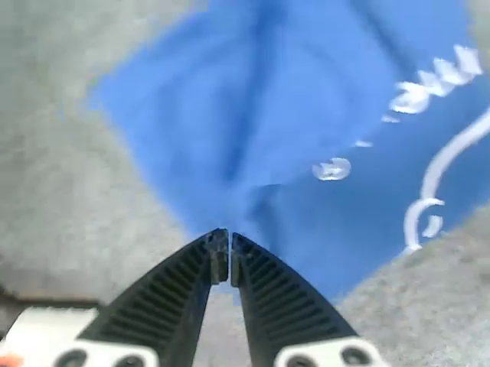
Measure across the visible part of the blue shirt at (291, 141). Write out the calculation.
Physical size ≈ 18.0 cm
Endpoints: (181, 219), (468, 17)
Size in pixels = √((468 - 181)² + (219 - 17)²) = 351 px
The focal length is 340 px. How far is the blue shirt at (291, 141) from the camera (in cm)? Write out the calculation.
Depth = focal length · physical size / size in pixels = 340 · 18.0 / 351 = 17.4 cm
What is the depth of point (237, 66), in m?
0.17
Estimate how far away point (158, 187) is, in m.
0.20
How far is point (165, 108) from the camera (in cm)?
18.0
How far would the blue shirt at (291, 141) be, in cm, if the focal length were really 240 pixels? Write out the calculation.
Depth = focal length · physical size / size in pixels = 240 · 18.0 / 351 = 12.3 cm
